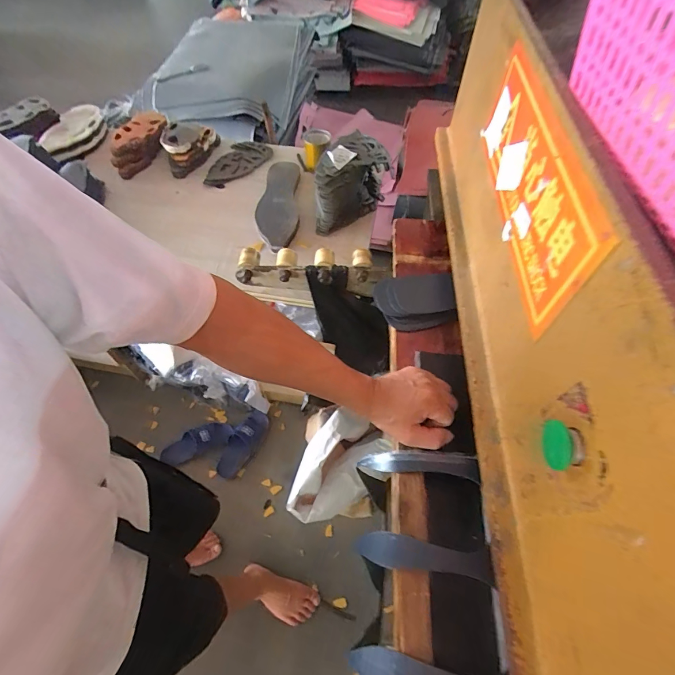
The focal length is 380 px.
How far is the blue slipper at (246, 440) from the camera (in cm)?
139.6
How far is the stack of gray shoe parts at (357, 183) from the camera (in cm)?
94.5
